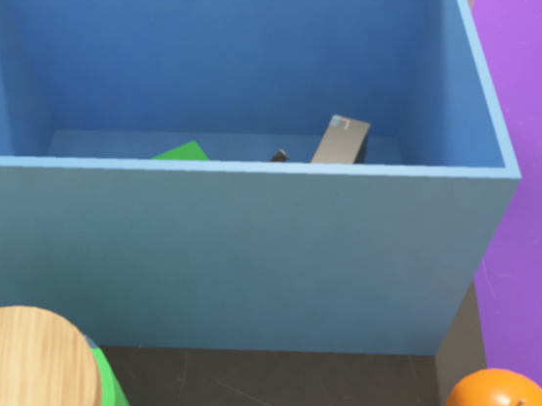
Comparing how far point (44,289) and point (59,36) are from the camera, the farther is point (59,36).
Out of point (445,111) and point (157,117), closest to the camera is point (445,111).
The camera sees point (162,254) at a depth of 11.8 inches.
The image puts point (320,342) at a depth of 14.5 inches.
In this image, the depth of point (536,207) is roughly 17.9 inches.
